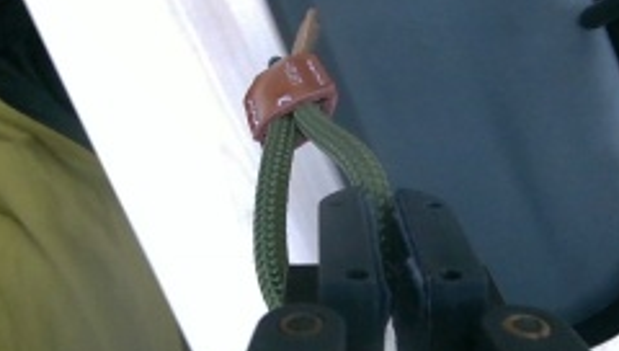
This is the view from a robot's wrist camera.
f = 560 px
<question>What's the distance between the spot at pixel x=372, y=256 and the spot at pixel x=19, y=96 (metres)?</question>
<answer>0.398 m</answer>
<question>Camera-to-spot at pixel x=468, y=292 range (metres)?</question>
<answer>0.076 m</answer>
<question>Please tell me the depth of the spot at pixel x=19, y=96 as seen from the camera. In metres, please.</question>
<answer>0.411 m</answer>
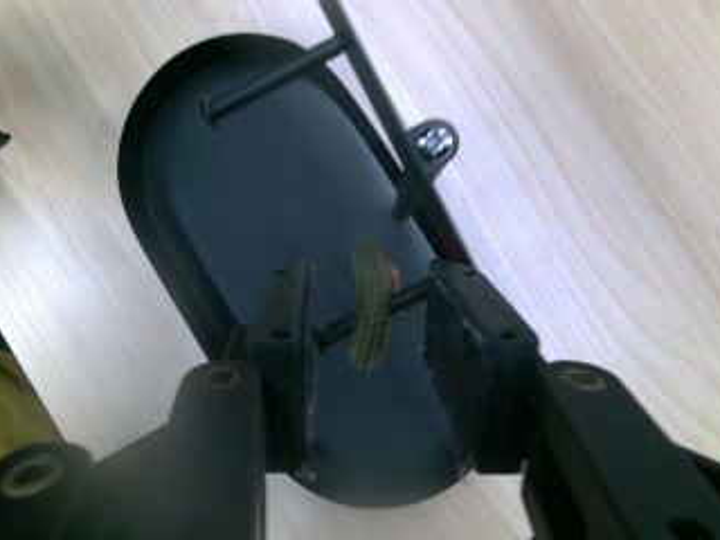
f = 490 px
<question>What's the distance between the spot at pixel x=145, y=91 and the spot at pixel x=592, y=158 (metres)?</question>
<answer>0.270 m</answer>
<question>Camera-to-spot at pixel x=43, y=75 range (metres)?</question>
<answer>0.310 m</answer>
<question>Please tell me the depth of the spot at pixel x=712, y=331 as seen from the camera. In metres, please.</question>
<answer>0.305 m</answer>
